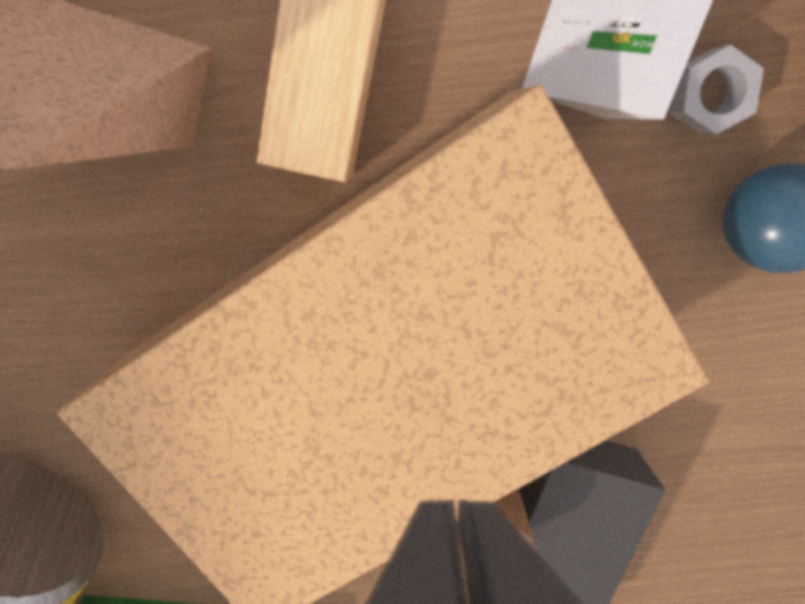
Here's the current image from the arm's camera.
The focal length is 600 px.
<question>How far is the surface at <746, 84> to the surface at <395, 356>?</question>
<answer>6.1 inches.</answer>
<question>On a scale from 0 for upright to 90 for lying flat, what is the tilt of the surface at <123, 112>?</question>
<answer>0°.</answer>
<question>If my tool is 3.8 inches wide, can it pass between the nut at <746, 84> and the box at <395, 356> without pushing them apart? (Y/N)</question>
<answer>N.</answer>
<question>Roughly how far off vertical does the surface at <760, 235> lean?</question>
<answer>39°.</answer>
